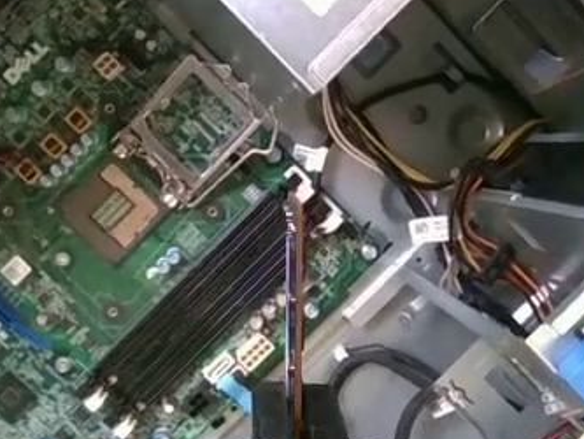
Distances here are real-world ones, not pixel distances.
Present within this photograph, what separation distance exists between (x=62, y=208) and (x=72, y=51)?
80 millimetres

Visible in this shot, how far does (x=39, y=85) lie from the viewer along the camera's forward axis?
1.097 feet

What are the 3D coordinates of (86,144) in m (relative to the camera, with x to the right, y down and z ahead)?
(-0.105, -0.038, 0.347)

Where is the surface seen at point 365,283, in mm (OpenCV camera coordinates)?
(39, 35, 380)

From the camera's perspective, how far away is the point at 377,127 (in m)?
0.372

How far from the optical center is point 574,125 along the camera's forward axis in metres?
0.322

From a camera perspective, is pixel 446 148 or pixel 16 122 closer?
pixel 16 122

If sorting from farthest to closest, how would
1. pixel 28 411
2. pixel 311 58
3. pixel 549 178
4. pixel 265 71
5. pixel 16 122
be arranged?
pixel 28 411, pixel 16 122, pixel 549 178, pixel 265 71, pixel 311 58

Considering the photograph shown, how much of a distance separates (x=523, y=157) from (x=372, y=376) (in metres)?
0.149

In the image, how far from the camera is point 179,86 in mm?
350

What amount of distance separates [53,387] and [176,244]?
0.331 ft

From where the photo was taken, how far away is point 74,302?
357 millimetres

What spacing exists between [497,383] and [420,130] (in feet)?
0.442

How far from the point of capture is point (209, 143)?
14.01 inches

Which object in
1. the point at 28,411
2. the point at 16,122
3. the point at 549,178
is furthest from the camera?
the point at 28,411

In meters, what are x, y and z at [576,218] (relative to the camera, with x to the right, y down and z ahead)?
(0.097, 0.000, 0.243)

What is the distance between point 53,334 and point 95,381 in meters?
0.036

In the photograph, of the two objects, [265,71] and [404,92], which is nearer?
[265,71]

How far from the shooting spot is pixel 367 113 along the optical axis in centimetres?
37.1

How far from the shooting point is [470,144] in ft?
1.251

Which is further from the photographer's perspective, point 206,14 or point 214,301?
point 214,301

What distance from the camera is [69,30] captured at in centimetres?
34.1

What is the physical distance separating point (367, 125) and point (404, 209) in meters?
0.052
